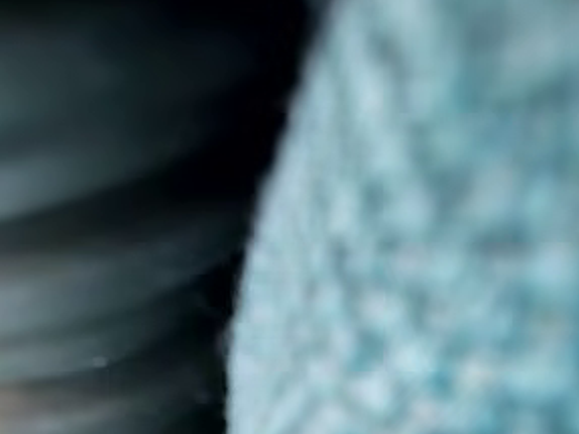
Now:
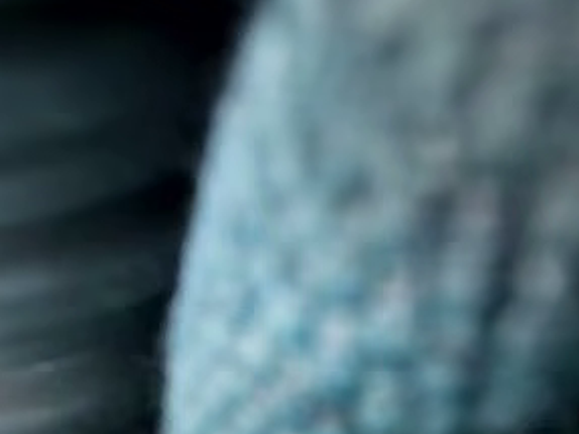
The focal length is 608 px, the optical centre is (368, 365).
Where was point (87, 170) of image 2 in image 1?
on the gripper
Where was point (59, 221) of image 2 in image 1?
on the gripper
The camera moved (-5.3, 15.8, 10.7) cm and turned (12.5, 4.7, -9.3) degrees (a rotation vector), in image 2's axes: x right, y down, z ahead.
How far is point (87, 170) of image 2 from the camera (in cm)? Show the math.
Same point in image 1: it moves with the camera, so can't triangulate
Estimated depth ≈ 4.8 cm
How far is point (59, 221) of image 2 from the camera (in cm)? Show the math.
Same point in image 1: it moves with the camera, so can't triangulate
Estimated depth ≈ 5.2 cm
